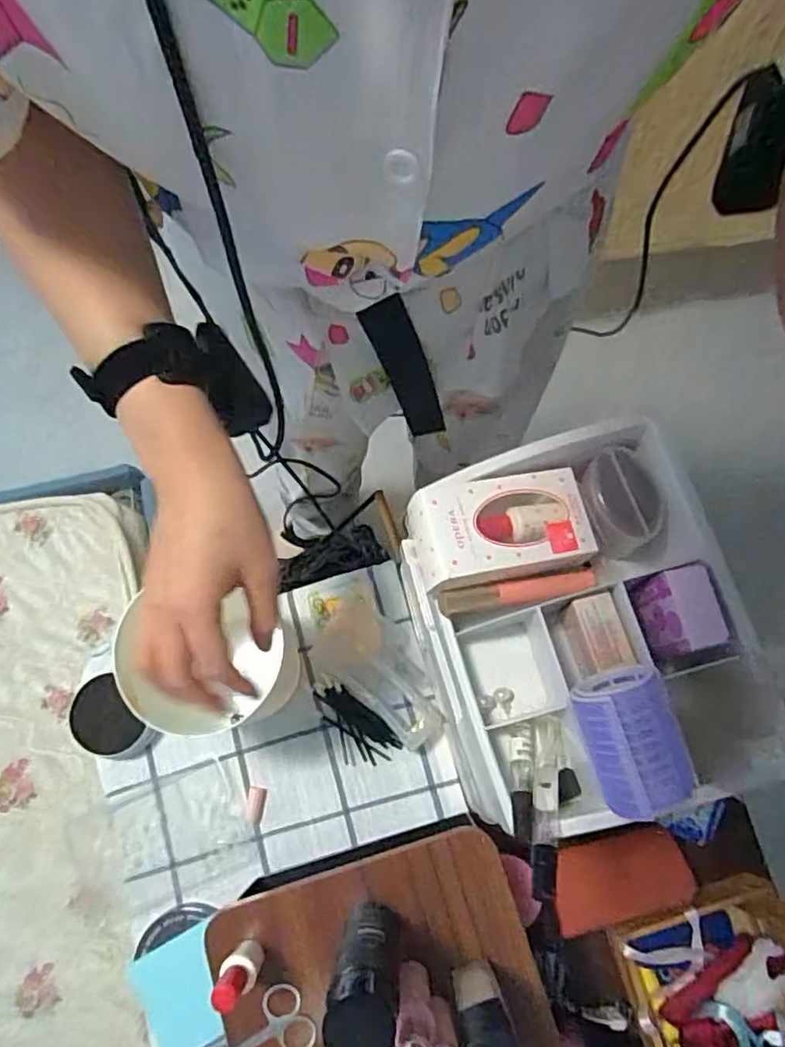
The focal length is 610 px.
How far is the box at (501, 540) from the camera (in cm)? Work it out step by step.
Edge pixels: (410, 544), (585, 506)
Real span ≈ 11.4 cm
Span in pixels = √((585 − 410)² + (544 − 506)²) = 179 px
Distance from the camera = focal length × real span / span in pixels = 610 × 11.4 / 179 = 38.8 cm
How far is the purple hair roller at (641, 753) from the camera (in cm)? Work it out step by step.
Edge pixels: (605, 672), (660, 817)
Real span ≈ 8.4 cm
Span in pixels = √((660 − 605)² + (817 − 672)²) = 155 px
Distance from the camera = focal length × real span / span in pixels = 610 × 8.4 / 155 = 33.1 cm
